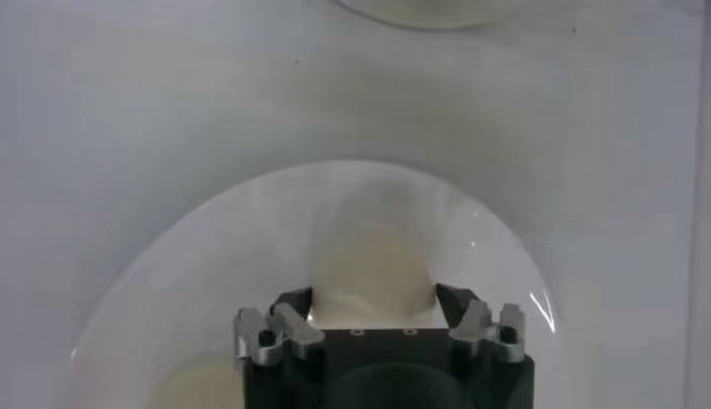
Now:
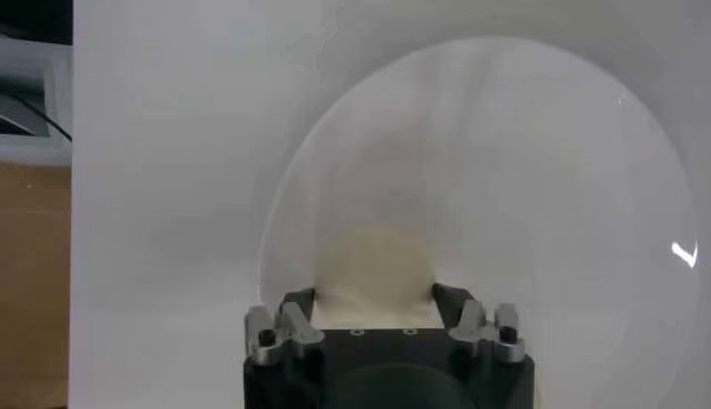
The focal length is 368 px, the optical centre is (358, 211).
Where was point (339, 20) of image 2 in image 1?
[183, 130]
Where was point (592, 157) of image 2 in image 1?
[463, 275]
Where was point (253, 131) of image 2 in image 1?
[69, 255]
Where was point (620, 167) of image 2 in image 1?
[491, 285]
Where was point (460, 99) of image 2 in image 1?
[315, 221]
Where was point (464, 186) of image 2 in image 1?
[325, 310]
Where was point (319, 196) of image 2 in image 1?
[142, 335]
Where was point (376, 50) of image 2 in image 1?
[225, 163]
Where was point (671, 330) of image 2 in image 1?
out of view
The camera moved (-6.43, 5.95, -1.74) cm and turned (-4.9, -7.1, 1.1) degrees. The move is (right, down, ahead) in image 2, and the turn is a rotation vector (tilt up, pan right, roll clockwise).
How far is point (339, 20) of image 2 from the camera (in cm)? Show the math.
Same point in image 1: (183, 130)
Lens distortion: small
With the camera's turn undone = (183, 130) rotated by (4.9, 7.1, -1.1) degrees = (231, 104)
Shift in x = 231 - 339 = -108 px
Pixels from centre = 231 - 358 = -127 px
Depth = (focal length × move right - pixels from centre × move ahead) / shift = (368 × (-6.43) - (-127) × (-1.74)) / (-108) = (-2366.24 - 220.98) / (-108) = -2587.22 / (-108) = 24.0 cm
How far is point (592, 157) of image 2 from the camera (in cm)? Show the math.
Same point in image 1: (463, 275)
Lens distortion: small
With the camera's turn undone = (463, 275) rotated by (4.9, 7.1, -1.1) degrees = (514, 243)
Shift in y = 243 - 157 = 86 px
Pixels from centre = 243 - 211 = 32 px
Depth = (focal length × move down - pixels from centre × move ahead) / shift = (368 × 5.95 - 32 × (-1.74)) / 86 = (2189.6 - (-55.68)) / 86 = 2245.28 / 86 = 26.1 cm
